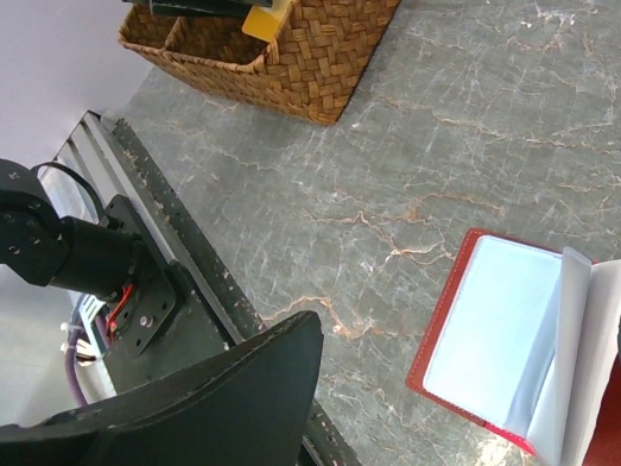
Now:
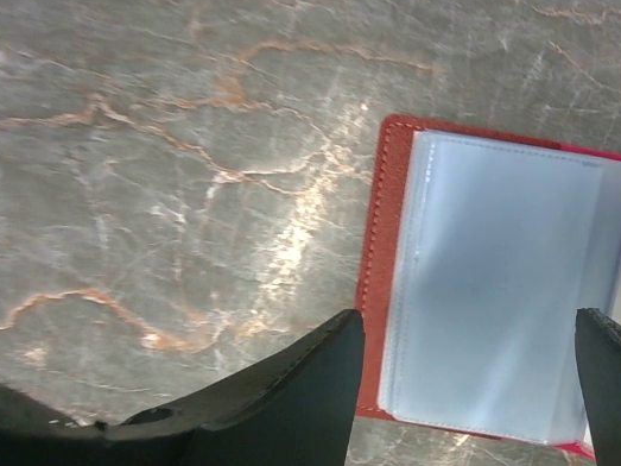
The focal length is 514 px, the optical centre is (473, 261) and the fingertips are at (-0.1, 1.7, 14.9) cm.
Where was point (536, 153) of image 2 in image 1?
[530, 249]
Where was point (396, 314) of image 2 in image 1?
[443, 331]
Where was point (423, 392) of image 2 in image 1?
[445, 381]
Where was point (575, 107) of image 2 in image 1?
[566, 233]
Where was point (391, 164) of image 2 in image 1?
[465, 252]
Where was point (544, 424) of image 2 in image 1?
[503, 416]
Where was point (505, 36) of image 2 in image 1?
[537, 195]
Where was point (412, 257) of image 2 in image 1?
[459, 300]
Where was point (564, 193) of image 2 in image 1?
[542, 272]
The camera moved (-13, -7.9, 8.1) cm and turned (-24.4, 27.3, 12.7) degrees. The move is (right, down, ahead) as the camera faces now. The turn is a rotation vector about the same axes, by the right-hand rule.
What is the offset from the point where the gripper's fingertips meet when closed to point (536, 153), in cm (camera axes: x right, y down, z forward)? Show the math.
In image 1: (530, 249)
Lens distortion: small
With the camera's turn undone = (530, 249) rotated by (24.4, -27.3, -12.7) degrees = (232, 17)
Disparity in x = 232 - 536 = -304 px
Pixels from centre = 232 - 473 = -241 px
Depth = (focal length * move right - pixels from centre * move ahead) / disparity = (514 * (-13) - (-241) * 8.1) / (-304) = (-6682 - (-1952.1)) / (-304) = -4729.9 / (-304) = 15.6 cm
Right of the camera = (x - centre x) * depth / focal length = (536 - 473) * 15.6 / 514 = 1.9 cm
Down from the camera = (y - centre y) * depth / focal length = (153 - 261) * 15.6 / 514 = -3.3 cm
Offset = (right, down, depth) - fingertips = (1.9, -3.3, 15.6) - (-0.1, 1.7, 14.9) = (2.0, -5.0, 0.7) cm
Between the fingers? no
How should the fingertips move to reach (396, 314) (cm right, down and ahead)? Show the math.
In image 1: (443, 331)
Lens distortion: small
With the camera's turn undone = (443, 331) rotated by (24.4, -27.3, -12.7) degrees = (154, 136)
Disparity in x = 154 - 396 = -242 px
Pixels from centre = 154 - 473 = -319 px
Depth = (focal length * move right - pixels from centre * move ahead) / disparity = (514 * (-13) - (-319) * 8.1) / (-242) = (-6682 - (-2583.9)) / (-242) = -4098.1 / (-242) = 16.9 cm
Right of the camera = (x - centre x) * depth / focal length = (396 - 473) * 16.9 / 514 = -2.5 cm
Down from the camera = (y - centre y) * depth / focal length = (314 - 261) * 16.9 / 514 = 1.7 cm
Offset = (right, down, depth) - fingertips = (-2.5, 1.7, 16.9) - (-0.1, 1.7, 14.9) = (-2.4, 0.0, 2.0) cm
Between the fingers? maybe
